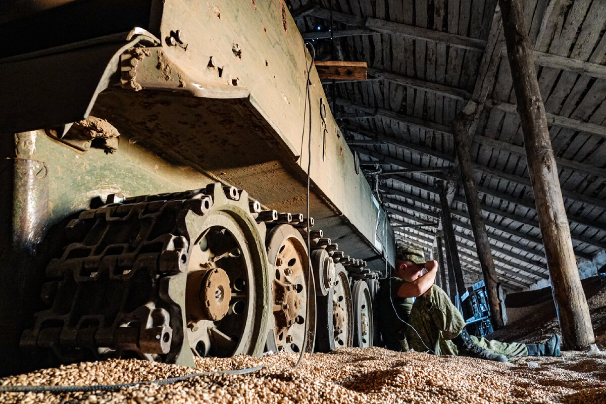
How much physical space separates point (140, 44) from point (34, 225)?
2.86ft

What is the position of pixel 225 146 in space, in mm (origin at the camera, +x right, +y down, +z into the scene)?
(-453, -323, 2350)

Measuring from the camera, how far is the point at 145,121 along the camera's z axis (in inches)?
78.4

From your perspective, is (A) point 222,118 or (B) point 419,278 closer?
(A) point 222,118

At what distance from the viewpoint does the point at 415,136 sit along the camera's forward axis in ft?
33.2

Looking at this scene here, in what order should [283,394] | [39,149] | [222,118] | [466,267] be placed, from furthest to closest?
[466,267], [222,118], [39,149], [283,394]

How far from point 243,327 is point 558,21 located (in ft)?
20.1

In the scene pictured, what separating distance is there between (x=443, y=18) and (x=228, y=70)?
5.62m

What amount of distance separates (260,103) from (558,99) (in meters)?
6.44

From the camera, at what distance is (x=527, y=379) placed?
102 inches

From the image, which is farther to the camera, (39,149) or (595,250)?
(595,250)

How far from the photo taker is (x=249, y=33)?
2340mm

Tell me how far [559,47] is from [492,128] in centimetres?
267

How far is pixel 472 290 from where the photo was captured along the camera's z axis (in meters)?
9.66

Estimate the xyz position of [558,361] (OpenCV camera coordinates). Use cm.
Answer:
(245, 153, 385)

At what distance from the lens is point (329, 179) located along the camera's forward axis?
3.89 m

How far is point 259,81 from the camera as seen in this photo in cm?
242

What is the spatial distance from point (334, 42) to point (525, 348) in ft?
20.7

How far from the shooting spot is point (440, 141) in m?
9.96

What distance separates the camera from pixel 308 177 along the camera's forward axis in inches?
101

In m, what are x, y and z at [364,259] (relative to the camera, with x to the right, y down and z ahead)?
(1.09, 1.02, 7.14)

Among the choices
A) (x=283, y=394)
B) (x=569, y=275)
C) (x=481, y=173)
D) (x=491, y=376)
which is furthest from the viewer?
(x=481, y=173)

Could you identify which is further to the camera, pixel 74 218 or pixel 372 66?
pixel 372 66
